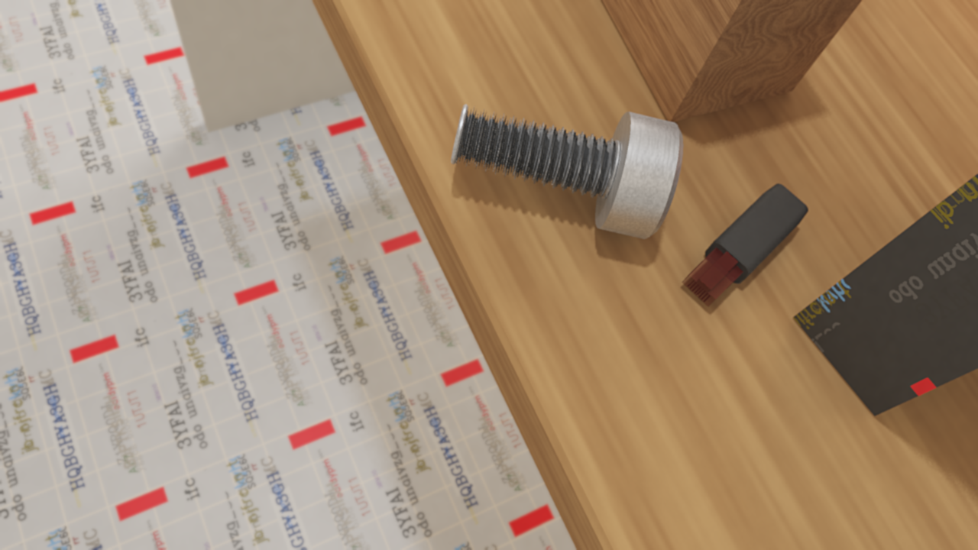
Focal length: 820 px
depth of pixel column 523, row 283

26.2 cm

Estimate how far pixel column 545, row 137 lies from pixel column 523, row 283 in the physical scene.

4.6 cm

Let me know the depth of the plug at column 746, row 243.

26.6 cm

What's the distance to pixel column 290, row 77 from the camera position?

118.6 cm

